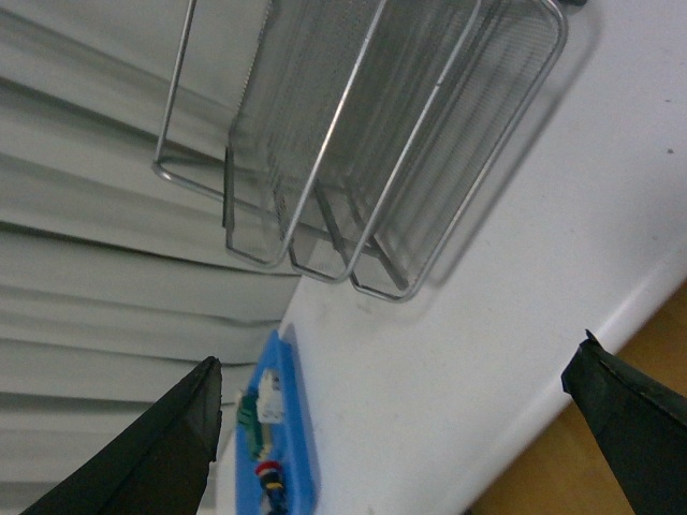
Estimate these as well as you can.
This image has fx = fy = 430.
| depth to pixel column 638, row 90 | 0.27 metres |
| depth to pixel column 595, row 398 | 0.09 metres |
| depth to pixel column 235, row 377 | 0.86 metres |
| depth to pixel column 530, row 352 | 0.30 metres |
| depth to pixel column 155, row 281 | 0.67 metres |
| depth to pixel column 186, row 462 | 0.08 metres |
| 3D distance between pixel column 235, row 377 and pixel column 531, row 428 | 0.68 metres |
| pixel column 531, row 428 distance to camera | 0.29 metres |
